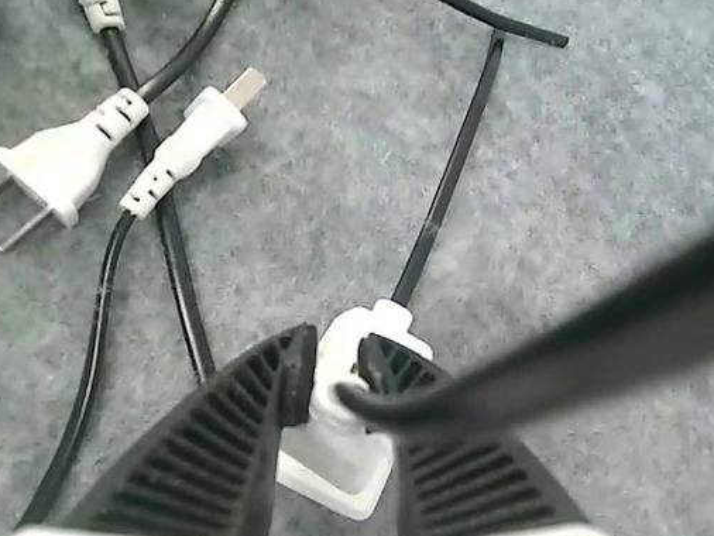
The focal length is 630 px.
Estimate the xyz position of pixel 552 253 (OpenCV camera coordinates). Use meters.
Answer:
(0.071, -0.005, 0.227)

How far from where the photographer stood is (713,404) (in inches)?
9.30

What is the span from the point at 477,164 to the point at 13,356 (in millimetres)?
153

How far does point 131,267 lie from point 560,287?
14.2 cm

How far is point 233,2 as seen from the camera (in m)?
0.206

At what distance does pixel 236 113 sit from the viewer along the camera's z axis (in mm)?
174

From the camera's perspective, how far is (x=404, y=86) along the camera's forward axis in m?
0.222

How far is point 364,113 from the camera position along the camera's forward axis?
21.3 cm

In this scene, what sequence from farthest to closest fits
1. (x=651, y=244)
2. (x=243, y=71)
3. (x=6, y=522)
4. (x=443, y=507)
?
1. (x=651, y=244)
2. (x=243, y=71)
3. (x=6, y=522)
4. (x=443, y=507)

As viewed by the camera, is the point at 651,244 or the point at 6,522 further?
the point at 651,244

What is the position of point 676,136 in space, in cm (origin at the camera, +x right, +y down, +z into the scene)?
(13.8, -5.7, 26.8)

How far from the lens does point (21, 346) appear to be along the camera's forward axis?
16.1 centimetres

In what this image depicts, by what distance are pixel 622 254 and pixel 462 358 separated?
8.4 cm

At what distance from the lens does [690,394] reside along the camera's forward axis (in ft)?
0.765

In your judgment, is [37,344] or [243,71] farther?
[243,71]

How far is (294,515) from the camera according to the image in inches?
6.85

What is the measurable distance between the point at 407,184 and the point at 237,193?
57mm
